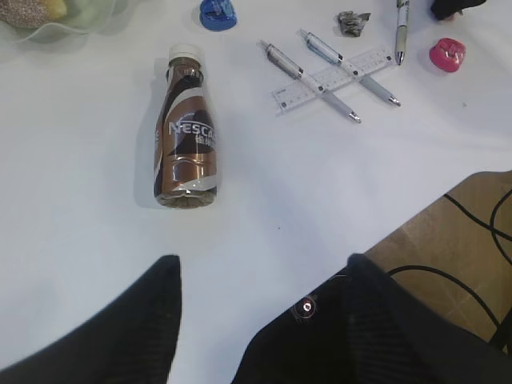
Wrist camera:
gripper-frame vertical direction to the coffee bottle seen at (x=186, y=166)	down
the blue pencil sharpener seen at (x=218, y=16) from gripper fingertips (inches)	15.5
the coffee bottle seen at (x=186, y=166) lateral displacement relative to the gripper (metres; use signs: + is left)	0.066
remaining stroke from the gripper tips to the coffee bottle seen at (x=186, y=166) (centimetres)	22.7
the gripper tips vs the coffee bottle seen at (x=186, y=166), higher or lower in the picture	lower
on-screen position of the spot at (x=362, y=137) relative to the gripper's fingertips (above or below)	above
